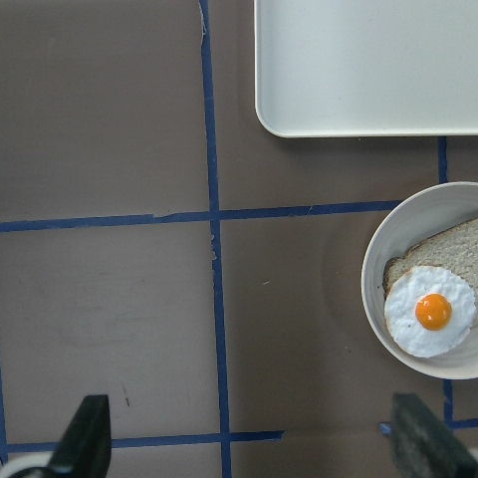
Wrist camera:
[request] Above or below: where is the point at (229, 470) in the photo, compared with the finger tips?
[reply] The point at (229, 470) appears below the finger tips in the photo.
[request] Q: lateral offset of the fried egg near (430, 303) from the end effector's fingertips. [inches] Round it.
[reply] I'd say 8 in right.
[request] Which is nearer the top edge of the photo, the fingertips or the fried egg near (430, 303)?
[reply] The fried egg near (430, 303) is nearer the top of the photo than the fingertips.
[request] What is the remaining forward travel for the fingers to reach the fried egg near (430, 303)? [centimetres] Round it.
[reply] 30 cm or so.
